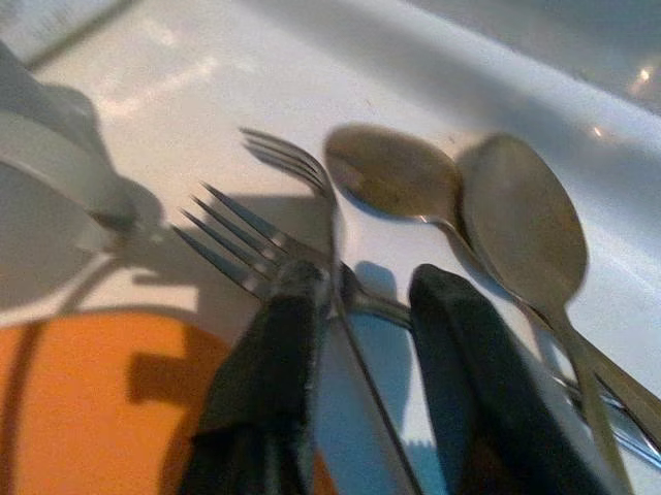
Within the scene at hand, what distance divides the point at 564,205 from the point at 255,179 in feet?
0.386

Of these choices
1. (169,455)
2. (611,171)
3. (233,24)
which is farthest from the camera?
(233,24)

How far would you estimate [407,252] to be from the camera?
0.492 feet

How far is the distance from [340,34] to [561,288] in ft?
0.465

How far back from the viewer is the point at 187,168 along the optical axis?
0.180 m

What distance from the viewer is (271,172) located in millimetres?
174

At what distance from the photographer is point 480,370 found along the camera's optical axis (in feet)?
0.211

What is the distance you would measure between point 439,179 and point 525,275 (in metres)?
0.047

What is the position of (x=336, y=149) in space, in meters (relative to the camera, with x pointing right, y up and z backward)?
(0.001, 0.042, -0.175)

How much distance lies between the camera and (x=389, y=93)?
0.596 ft

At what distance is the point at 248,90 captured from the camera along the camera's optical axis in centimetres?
20.0

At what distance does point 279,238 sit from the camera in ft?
0.515

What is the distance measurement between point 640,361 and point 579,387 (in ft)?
0.080

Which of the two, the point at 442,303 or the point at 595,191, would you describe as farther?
the point at 595,191

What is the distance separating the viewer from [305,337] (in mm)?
69

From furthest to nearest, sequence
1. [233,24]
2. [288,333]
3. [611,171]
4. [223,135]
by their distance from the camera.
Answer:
[233,24]
[223,135]
[611,171]
[288,333]

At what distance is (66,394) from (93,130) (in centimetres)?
12.8

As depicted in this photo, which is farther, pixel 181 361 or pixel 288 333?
pixel 181 361

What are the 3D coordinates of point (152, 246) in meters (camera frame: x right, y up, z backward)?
(-0.070, 0.000, -0.160)

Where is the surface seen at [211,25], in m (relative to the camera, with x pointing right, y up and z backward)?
(-0.067, 0.122, -0.224)

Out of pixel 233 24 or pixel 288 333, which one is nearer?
pixel 288 333

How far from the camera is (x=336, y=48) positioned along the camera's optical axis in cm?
19.4

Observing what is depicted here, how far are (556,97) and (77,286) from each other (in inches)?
7.26
